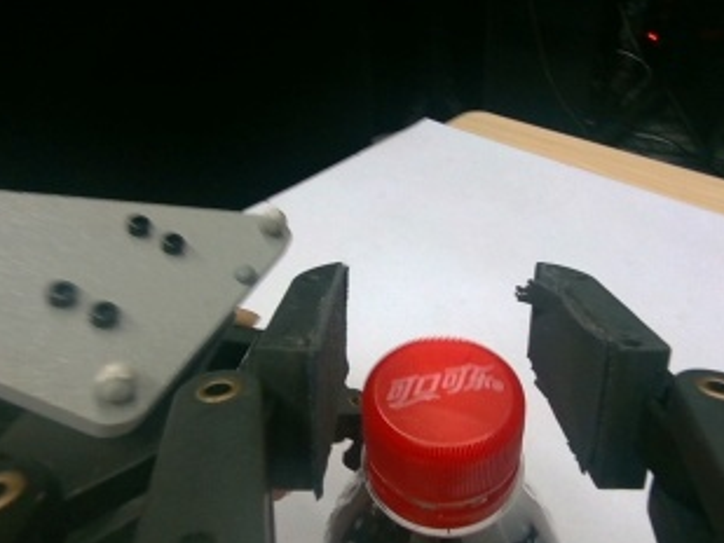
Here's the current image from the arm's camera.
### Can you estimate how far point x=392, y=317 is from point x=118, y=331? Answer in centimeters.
Straight-line distance, point x=118, y=331 to point x=392, y=317: 29.9cm.

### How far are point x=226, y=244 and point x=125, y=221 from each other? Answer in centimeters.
Point x=125, y=221 lies at a distance from point x=226, y=244 of about 1.9cm.

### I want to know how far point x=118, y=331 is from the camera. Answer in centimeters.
The camera is separated from point x=118, y=331 by 8.6cm.

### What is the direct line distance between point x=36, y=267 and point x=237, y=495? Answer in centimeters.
The actual distance between point x=36, y=267 and point x=237, y=495 is close to 5.9cm.

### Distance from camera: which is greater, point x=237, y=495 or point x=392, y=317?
Looking at point x=237, y=495 and point x=392, y=317, the one further back is point x=392, y=317.

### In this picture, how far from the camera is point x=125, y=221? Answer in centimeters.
Point x=125, y=221 has a depth from the camera of 9.9cm.

